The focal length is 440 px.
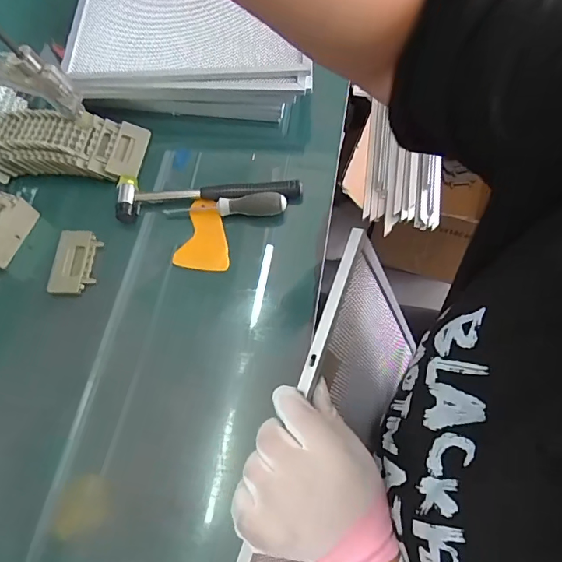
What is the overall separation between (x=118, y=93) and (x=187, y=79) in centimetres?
10.0

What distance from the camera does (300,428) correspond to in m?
0.293

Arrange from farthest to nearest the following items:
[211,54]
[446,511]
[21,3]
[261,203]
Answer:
[21,3], [211,54], [261,203], [446,511]

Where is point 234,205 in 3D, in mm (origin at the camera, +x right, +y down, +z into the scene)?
(-60, -98, 559)

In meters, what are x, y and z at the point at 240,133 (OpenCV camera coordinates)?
(-0.062, -0.224, 0.662)

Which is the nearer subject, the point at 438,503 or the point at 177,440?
the point at 438,503

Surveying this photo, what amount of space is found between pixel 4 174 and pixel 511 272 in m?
0.630

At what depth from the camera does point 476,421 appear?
0.273 metres

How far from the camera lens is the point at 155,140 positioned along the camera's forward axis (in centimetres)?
68.5

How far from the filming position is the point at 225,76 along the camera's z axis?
0.571 m

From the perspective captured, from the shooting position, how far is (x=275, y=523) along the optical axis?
27.6cm

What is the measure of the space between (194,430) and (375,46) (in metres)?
0.958

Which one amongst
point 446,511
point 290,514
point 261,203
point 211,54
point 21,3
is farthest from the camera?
point 21,3

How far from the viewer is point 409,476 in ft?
0.968

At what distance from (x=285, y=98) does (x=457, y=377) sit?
0.448 m

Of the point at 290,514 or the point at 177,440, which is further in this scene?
the point at 177,440

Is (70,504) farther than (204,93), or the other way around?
(70,504)

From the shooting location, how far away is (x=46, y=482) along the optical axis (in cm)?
85.0

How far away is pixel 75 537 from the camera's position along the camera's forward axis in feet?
2.795

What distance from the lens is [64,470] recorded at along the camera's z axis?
34.62 inches

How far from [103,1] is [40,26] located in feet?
1.467

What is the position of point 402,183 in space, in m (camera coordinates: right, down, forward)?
(0.203, -0.164, 0.729)
